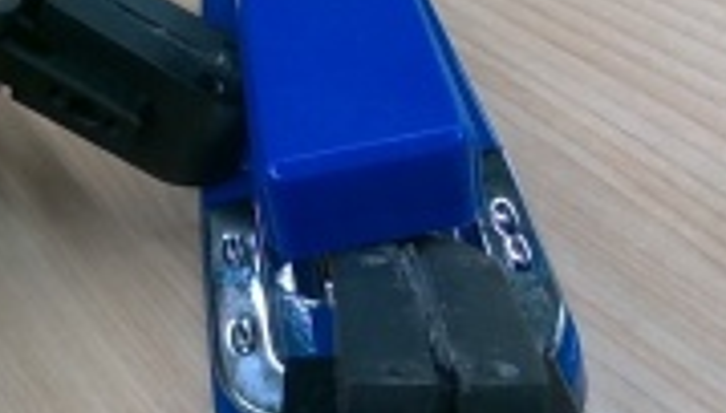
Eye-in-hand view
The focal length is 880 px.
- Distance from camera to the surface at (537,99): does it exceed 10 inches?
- no
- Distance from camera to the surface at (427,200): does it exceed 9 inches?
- no
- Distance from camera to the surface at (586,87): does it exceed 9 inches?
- no
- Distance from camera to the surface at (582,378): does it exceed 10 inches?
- no
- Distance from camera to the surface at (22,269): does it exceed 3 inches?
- yes
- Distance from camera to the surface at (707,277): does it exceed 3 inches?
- yes
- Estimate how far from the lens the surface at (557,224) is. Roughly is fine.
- roughly 6 inches
